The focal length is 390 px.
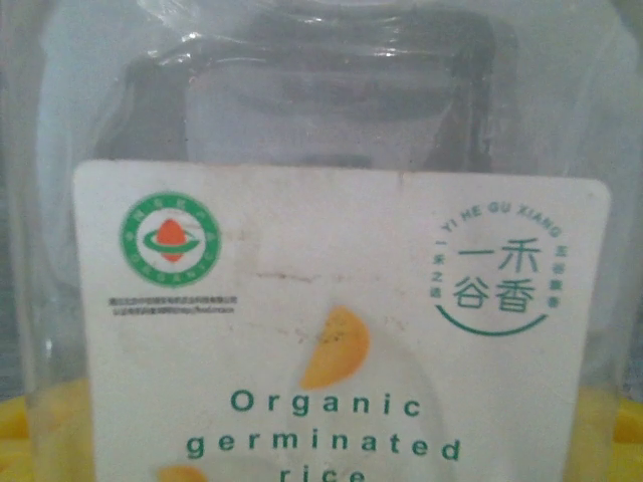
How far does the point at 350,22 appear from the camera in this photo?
23.2 centimetres

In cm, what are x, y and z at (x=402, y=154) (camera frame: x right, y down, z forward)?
(4.5, -4.9, 23.0)

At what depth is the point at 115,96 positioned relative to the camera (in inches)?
9.46

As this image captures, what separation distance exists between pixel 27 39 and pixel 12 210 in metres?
0.106

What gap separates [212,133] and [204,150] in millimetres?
11

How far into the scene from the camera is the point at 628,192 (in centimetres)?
21.7

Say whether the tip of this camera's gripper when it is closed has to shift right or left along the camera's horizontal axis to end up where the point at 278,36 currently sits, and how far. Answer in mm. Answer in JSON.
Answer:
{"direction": "left", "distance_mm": 28}

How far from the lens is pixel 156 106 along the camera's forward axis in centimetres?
23.9

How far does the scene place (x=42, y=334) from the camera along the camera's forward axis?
0.236 metres

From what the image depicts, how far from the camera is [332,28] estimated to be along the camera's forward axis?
23.3 cm

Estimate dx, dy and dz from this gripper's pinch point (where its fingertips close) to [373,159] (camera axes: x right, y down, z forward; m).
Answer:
(0.028, -0.081, 0.137)

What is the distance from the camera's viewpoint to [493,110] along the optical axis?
227 mm

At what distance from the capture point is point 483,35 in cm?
22.7

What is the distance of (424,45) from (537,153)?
0.090 m

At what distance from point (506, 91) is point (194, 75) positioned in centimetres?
18.6

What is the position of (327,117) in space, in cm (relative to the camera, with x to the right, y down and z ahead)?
(0.1, -7.1, 23.3)

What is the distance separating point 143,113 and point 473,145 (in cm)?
19.9

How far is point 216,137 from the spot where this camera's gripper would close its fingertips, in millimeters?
184

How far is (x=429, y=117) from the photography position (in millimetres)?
229

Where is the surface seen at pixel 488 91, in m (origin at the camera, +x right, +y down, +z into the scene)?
(0.095, -0.085, 0.227)

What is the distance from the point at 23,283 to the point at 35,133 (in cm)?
9.3
